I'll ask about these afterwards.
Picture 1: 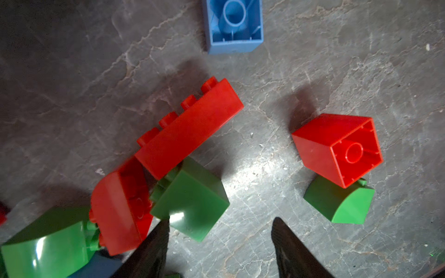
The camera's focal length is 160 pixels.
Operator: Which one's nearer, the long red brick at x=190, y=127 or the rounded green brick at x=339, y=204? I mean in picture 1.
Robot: the long red brick
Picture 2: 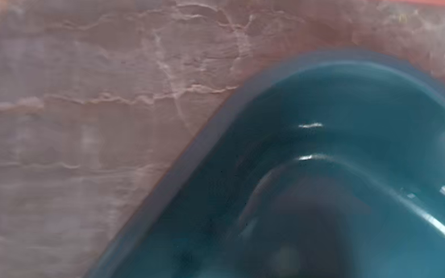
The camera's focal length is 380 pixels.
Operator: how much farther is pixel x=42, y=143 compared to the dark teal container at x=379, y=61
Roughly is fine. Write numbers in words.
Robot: seven centimetres
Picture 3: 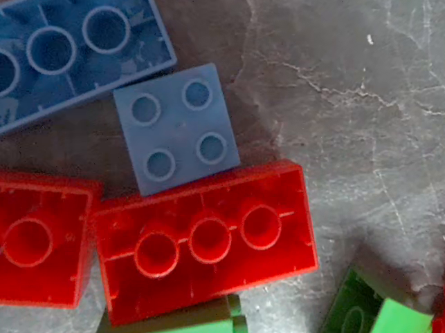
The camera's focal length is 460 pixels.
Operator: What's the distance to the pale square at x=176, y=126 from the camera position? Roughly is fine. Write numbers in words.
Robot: fifteen centimetres
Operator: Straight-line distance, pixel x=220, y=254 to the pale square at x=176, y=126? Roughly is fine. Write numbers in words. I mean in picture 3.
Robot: four centimetres
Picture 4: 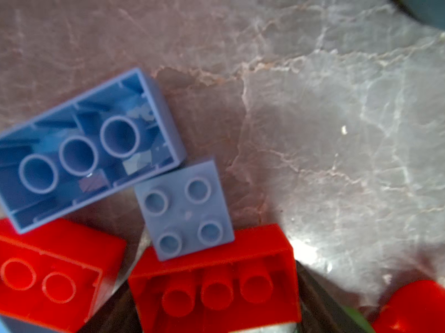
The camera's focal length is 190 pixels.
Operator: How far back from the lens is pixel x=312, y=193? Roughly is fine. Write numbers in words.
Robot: nine centimetres
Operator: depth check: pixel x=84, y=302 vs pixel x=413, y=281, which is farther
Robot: pixel x=413, y=281
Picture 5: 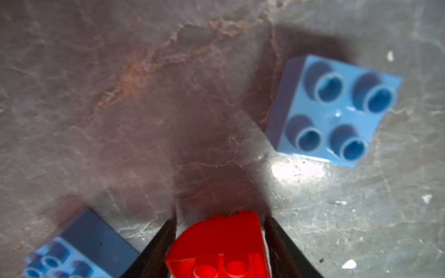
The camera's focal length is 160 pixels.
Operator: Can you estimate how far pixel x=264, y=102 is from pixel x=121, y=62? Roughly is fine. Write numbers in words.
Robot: six centimetres
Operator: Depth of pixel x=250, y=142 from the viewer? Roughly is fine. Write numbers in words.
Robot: eight centimetres
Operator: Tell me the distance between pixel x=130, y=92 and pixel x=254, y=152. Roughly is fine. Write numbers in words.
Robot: seven centimetres
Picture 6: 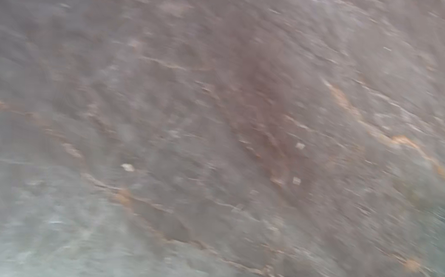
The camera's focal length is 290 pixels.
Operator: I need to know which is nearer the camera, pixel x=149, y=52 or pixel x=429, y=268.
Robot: pixel x=149, y=52
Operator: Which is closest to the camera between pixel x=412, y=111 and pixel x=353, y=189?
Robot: pixel x=353, y=189
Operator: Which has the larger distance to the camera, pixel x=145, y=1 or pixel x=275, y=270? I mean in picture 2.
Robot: pixel x=145, y=1
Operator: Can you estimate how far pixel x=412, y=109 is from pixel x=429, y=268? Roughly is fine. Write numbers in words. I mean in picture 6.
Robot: fifteen centimetres
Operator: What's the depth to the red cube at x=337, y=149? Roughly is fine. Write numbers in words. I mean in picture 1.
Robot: ten centimetres
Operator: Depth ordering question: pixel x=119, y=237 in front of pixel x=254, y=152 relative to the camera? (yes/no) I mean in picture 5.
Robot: no
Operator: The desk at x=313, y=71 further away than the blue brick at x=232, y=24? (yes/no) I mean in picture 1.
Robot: yes
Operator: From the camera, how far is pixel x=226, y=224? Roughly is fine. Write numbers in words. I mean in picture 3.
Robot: fifteen centimetres
